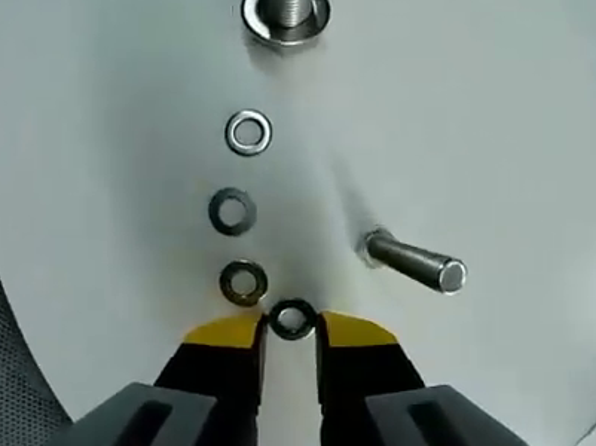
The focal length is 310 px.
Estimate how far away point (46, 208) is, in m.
0.121
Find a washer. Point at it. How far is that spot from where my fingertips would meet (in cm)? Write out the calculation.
Where the fingertips would meet: pixel (301, 307), depth ~ 12.8 cm
Washer: pixel (248, 115), depth ~ 12.5 cm
Ahead = object depth - fingertip depth = 12.5 - 12.8 = -0.3 cm
Right of the fingertips ~ -2.2 cm
Down from the fingertips ~ -8.1 cm
Total distance = sqrt(ahead**2 + right**2 + down**2) = sqrt((-0.3)**2 + (-2.2)**2 + (-8.1)**2) = 8.4 cm
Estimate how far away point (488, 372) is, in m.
0.116
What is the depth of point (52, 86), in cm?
12.6
